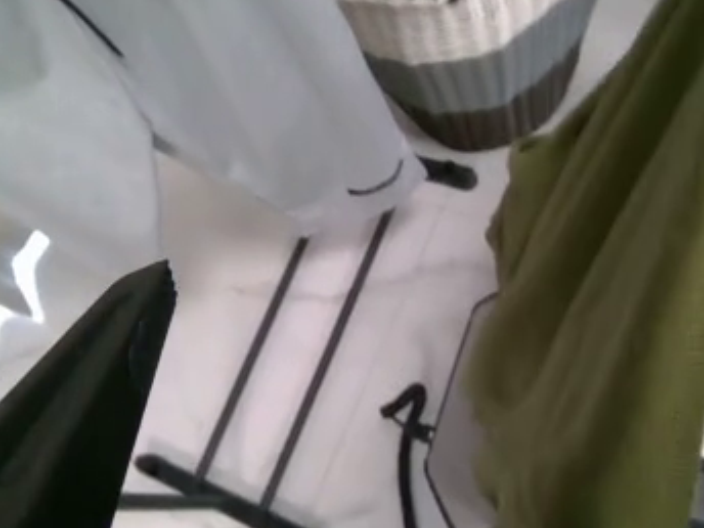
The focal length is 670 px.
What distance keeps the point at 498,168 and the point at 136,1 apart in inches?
32.16

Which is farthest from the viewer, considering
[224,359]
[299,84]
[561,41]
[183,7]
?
[224,359]

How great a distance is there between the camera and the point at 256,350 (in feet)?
4.132

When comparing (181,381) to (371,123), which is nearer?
(371,123)

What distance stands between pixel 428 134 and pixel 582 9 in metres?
0.348

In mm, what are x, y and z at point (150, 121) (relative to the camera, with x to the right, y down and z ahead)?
(-221, -156, 745)

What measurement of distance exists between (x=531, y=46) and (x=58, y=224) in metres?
0.728

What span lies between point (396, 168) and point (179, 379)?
608 millimetres

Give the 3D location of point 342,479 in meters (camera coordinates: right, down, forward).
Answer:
(-0.015, 0.377, 1.133)

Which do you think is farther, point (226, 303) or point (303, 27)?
point (226, 303)

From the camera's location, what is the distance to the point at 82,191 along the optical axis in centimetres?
77.8

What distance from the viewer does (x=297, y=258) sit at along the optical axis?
1307mm

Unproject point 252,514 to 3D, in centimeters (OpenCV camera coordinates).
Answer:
(-17.1, 43.6, 112.8)

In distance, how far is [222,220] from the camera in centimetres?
138.7

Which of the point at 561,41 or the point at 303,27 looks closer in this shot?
the point at 303,27

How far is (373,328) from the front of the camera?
1220 millimetres

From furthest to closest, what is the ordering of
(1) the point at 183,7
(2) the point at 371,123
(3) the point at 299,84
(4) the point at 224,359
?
(4) the point at 224,359 > (2) the point at 371,123 > (3) the point at 299,84 > (1) the point at 183,7

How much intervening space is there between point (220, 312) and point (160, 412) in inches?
8.80

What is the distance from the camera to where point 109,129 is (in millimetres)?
728

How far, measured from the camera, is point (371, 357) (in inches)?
47.29

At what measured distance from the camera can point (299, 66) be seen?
2.456 feet

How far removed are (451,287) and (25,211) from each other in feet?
2.355

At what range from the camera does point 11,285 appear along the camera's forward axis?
1.472 m
